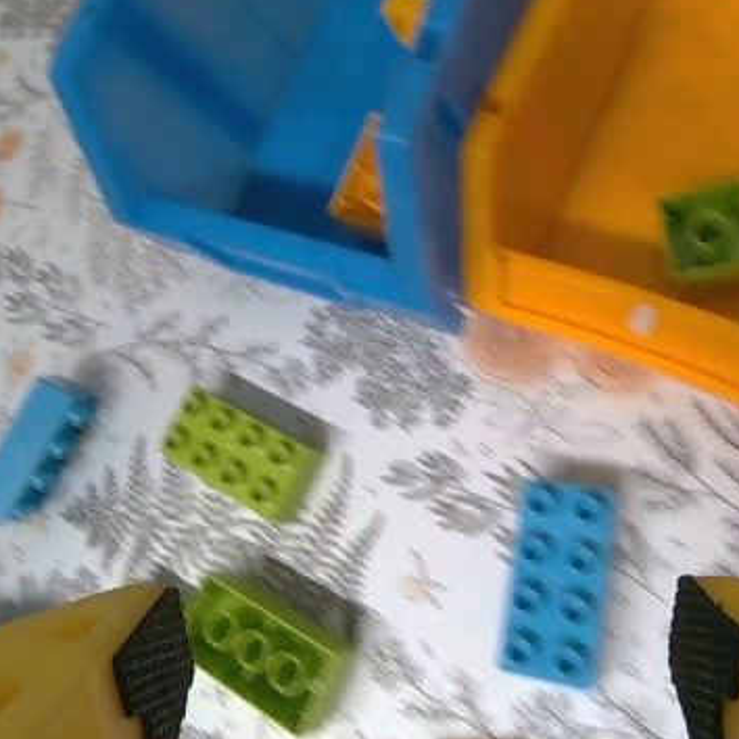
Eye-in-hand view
gripper advance to level with the blue brick ... 0.136 m.
the blue brick side relative to gripper (left/right) ... Right.
